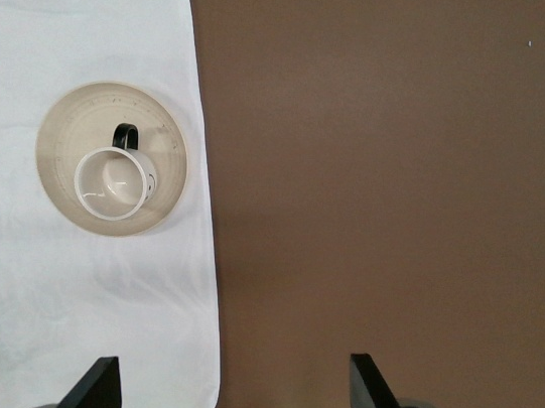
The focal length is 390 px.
width of the plate	22.6 cm.
the mug camera depth	59.3 cm.
range to the plate	58.1 cm.
